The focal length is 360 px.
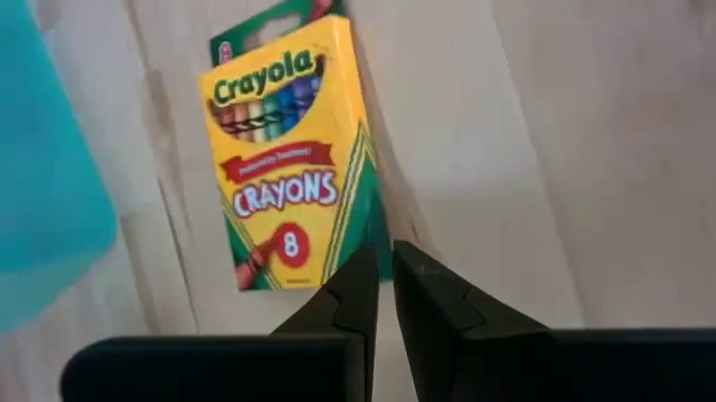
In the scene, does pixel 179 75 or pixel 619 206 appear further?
pixel 179 75

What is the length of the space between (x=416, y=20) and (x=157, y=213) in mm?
161

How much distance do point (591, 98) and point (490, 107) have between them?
0.03 meters

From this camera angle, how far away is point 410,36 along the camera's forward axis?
0.12 meters

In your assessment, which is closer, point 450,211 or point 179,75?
point 450,211

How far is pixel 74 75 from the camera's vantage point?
0.718ft

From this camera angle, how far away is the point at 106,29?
20.1 centimetres

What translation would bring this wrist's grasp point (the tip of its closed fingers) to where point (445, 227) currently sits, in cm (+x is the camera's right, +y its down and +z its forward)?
(2.0, -0.9, 1.6)

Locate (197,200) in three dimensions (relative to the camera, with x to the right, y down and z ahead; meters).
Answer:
(-0.078, 0.001, 0.179)

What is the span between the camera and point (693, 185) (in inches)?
3.72

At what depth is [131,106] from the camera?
0.20m

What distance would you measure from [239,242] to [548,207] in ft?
0.38

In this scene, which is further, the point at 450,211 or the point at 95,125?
the point at 95,125

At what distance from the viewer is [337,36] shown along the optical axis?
12.4cm

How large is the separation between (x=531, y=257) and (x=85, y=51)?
0.26 meters

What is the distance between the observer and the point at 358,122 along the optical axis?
4.95 inches

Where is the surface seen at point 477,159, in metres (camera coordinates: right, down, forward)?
(0.039, -0.013, 0.118)

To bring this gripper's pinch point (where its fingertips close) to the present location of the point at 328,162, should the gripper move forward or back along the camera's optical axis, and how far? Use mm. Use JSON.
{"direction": "forward", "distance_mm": 19}

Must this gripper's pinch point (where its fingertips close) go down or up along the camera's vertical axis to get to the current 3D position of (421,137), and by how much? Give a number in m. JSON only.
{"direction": "up", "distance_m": 0.040}

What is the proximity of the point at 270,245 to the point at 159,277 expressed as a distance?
0.10 meters

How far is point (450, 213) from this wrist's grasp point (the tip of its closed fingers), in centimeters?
2.9

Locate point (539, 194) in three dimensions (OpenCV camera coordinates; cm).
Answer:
(5.6, -0.1, 11.1)

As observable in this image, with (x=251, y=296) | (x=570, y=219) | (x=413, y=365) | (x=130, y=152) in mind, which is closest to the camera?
(x=413, y=365)

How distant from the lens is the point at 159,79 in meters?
0.18

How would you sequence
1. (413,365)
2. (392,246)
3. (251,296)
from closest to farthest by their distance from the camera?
(413,365) < (392,246) < (251,296)

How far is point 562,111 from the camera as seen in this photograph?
10.6 cm

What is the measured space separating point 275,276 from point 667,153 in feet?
0.43
